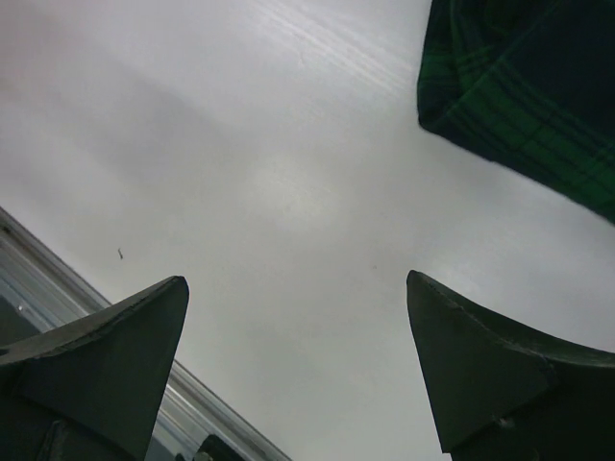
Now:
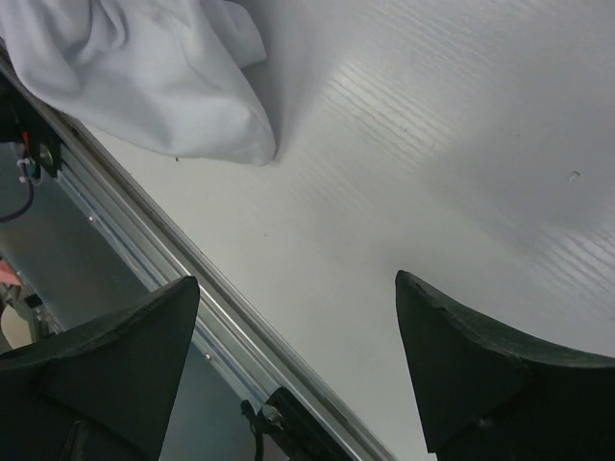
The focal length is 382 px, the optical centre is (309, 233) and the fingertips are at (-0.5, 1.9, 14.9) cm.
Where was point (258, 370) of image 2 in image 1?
[189, 424]
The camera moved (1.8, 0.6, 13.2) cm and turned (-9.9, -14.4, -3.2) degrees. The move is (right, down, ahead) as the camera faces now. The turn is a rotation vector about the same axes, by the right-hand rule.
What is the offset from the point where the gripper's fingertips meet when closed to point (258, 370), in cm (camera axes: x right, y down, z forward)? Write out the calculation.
Match in image 1: (189, 424)
Lens distortion: small, but the shift is too small to rely on once the turn is undone
Depth by eye ~ 37.8 cm
Right of the camera ~ -5.1 cm
Down from the camera ~ 13.7 cm
Offset = (right, down, depth) - fingertips = (-5.1, 13.7, 37.8) - (-0.5, 1.9, 14.9) = (-4.6, 11.8, 22.9) cm
Between the fingers? no
